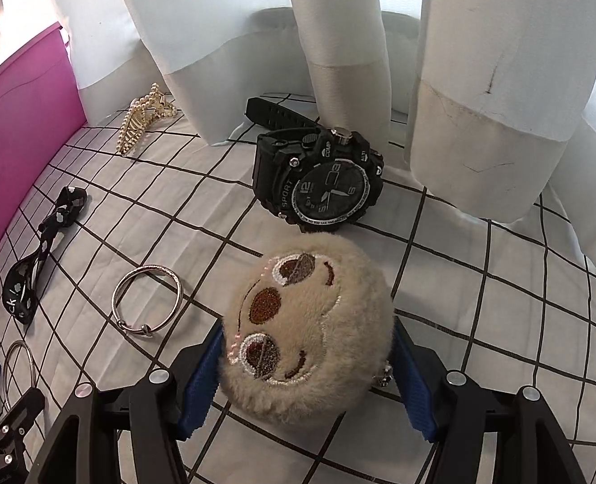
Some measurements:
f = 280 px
Measured from the camera, is the fluffy beige plush charm at (307, 332) farther than point (467, 268)? Write 1 for yes and 0 for no.
0
Need depth of the black watch at (320, 181) from the camera. Report lengths in inches.
4.8
i need the depth for point (418, 321)
Report lengths in inches.
4.7
At what distance from the camera does point (184, 173) appear (inches)?
7.6
How much distance separates the camera from point (399, 206) (inches)?
6.2
